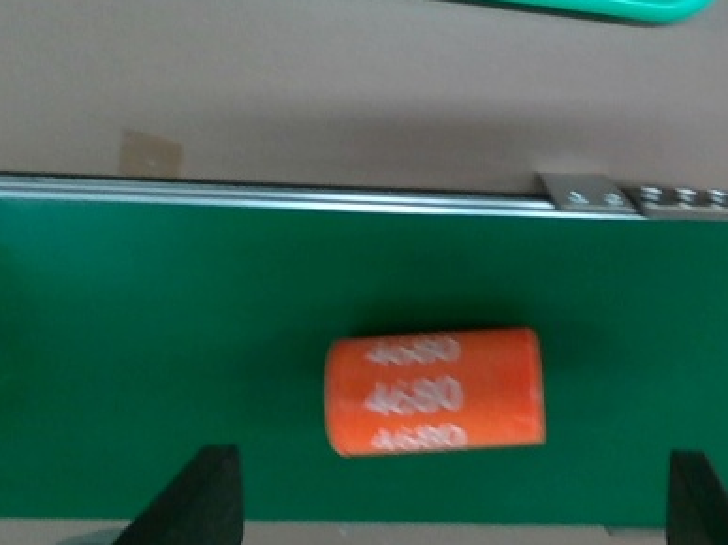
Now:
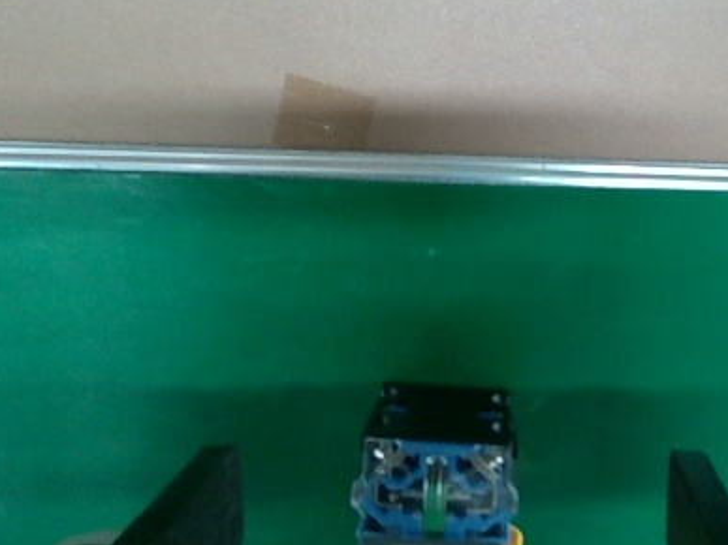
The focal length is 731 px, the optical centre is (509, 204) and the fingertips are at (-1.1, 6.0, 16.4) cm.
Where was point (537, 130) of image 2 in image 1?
[294, 166]
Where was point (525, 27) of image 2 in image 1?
[286, 101]
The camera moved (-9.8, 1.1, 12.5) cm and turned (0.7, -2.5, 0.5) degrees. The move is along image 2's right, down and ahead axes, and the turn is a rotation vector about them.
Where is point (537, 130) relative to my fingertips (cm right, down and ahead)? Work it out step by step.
Match in image 1: (294, 166)
Lens distortion: small
With the camera's turn undone = (294, 166) rotated by (-0.7, 2.5, -0.5) degrees = (328, 177)
Disparity in x = 328 − 537 = -209 px
Pixels from centre = 328 − 509 = -181 px
Depth = (focal length × move right − pixels from centre × move ahead) / disparity = (731 × (-9.8) − (-181) × 12.5) / (-209) = (-7163.8 − (-2262.5)) / (-209) = -4901.3 / (-209) = 23.5 cm
Right of the camera = (x − centre x) × depth / focal length = (537 − 509) × 23.5 / 731 = 0.9 cm
Down from the camera = (y − centre y) × depth / focal length = (130 − 204) × 23.5 / 731 = -2.4 cm
Offset = (right, down, depth) − fingertips = (0.9, -2.4, 23.5) − (-1.1, 6.0, 16.4) = (2.0, -8.4, 7.1) cm
Between the fingers? no
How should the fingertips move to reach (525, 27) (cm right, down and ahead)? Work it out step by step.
Match in image 1: (286, 101)
Lens distortion: small
With the camera's turn undone = (286, 101) rotated by (-0.7, 2.5, -0.5) degrees = (320, 113)
Disparity in x = 320 − 525 = -205 px
Pixels from centre = 320 − 509 = -189 px
Depth = (focal length × move right − pixels from centre × move ahead) / disparity = (731 × (-9.8) − (-189) × 12.5) / (-205) = (-7163.8 − (-2362.5)) / (-205) = -4801.3 / (-205) = 23.4 cm
Right of the camera = (x − centre x) × depth / focal length = (525 − 509) × 23.4 / 731 = 0.5 cm
Down from the camera = (y − centre y) × depth / focal length = (27 − 204) × 23.4 / 731 = -5.7 cm
Offset = (right, down, depth) − fingertips = (0.5, -5.7, 23.4) − (-1.1, 6.0, 16.4) = (1.6, -11.7, 7.0) cm
Between the fingers? no
